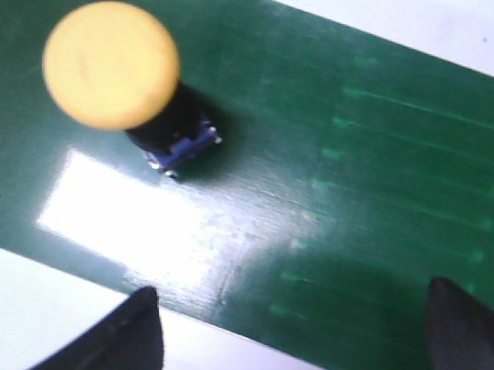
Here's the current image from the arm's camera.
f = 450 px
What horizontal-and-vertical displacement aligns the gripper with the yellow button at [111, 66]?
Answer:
0.051 meters to the left, then 0.060 meters up
